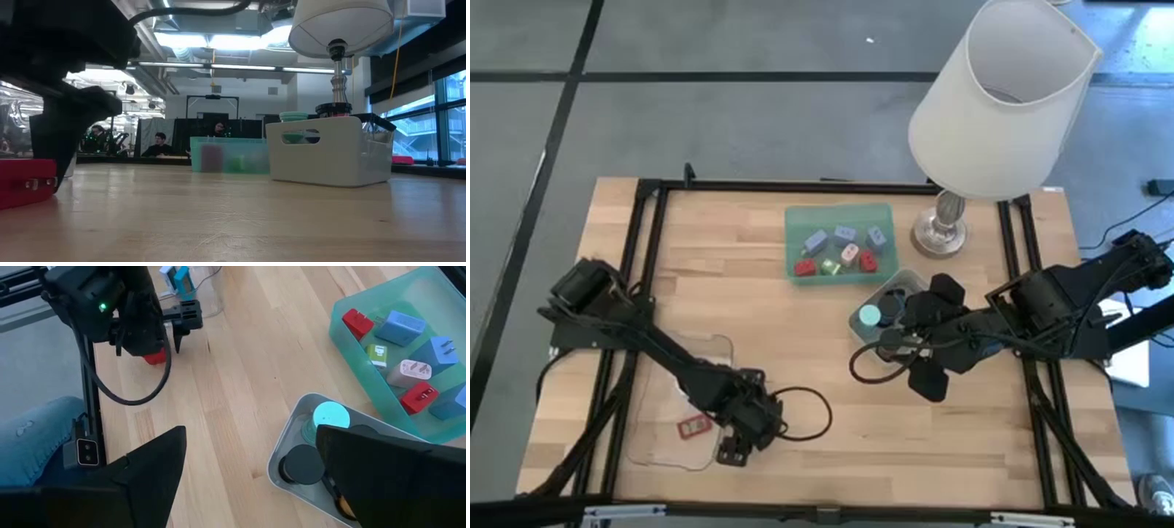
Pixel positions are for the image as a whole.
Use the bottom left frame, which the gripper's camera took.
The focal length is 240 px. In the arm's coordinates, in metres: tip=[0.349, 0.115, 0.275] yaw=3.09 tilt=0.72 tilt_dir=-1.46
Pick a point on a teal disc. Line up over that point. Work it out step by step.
Teal disc: at (331, 414)
Where the gripper would land: (264, 468)
Error right in the image ≈ 0.087 m
Error up in the image ≈ 0.059 m
Image right, in the arm's axes = (cos(yaw), sin(yaw)) = (cos(3.09), sin(3.09)) = (-0.999, 0.052)
Image up, in the arm's axes = (-sin(yaw), cos(yaw)) = (-0.052, -0.999)
Move = error right × image right + error up × image up = 0.087 × (-0.999, 0.052) + 0.059 × (-0.052, -0.999) = (-0.090, -0.054) m
New position = tip + move = (0.349, 0.115) + (-0.090, -0.054) = (0.259, 0.061) m
Distance to move = √((-0.090)² + (-0.054)²) = 0.105 m
Lined up already (within 0.02 m)? 0.105 ≥ 0.02, so no
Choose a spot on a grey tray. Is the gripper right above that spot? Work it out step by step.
Grey tray: at (296, 427)
Where the gripper would land: (264, 468)
Error right in the image ≈ 0.056 m
Error up in the image ≈ 0.064 m
Image right, in the arm's axes = (cos(yaw), sin(yaw)) = (cos(3.09), sin(3.09)) = (-0.999, 0.052)
Image up, in the arm's axes = (-sin(yaw), cos(yaw)) = (-0.052, -0.999)
Move = error right × image right + error up × image up = 0.056 × (-0.999, 0.052) + 0.064 × (-0.052, -0.999) = (-0.059, -0.061) m
New position = tip + move = (0.349, 0.115) + (-0.059, -0.061) = (0.290, 0.054) m
Distance to move = √((-0.059)² + (-0.061)²) = 0.085 m
Lined up (within 0.02 m)? 0.085 ≥ 0.02, so no
